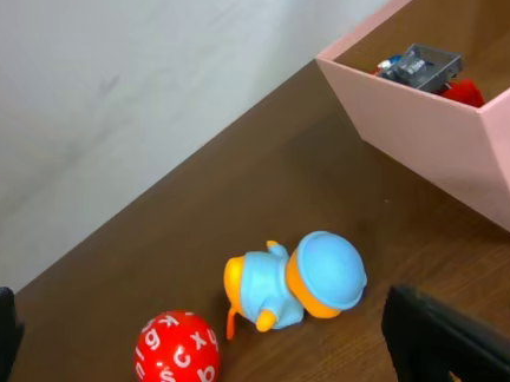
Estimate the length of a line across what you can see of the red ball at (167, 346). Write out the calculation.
Physical size ≈ 5.8 cm
Edge pixels: (137, 346), (217, 346)
Apparent size = 217 − 137 = 80 px
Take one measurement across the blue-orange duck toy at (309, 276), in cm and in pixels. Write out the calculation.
Physical size ≈ 10.3 cm
Edge pixels: (226, 294), (363, 266)
Apparent size = √((363 − 226)² + (294 − 266)²) = 140 px
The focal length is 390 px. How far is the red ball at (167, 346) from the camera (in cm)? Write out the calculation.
Distance = focal length × physical size ÷ apparent size = 390 × 5.8 ÷ 80 = 28.3 cm
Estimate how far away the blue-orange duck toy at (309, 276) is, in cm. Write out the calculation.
Distance = focal length × physical size ÷ apparent size = 390 × 10.3 ÷ 140 = 28.7 cm
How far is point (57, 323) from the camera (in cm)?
51.7
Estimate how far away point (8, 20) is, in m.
0.523
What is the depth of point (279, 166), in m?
0.453
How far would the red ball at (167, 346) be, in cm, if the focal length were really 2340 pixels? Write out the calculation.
Distance = focal length × physical size ÷ apparent size = 2340 × 5.8 ÷ 80 = 169.7 cm
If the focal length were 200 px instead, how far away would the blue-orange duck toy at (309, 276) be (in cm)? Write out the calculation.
Distance = focal length × physical size ÷ apparent size = 200 × 10.3 ÷ 140 = 14.7 cm
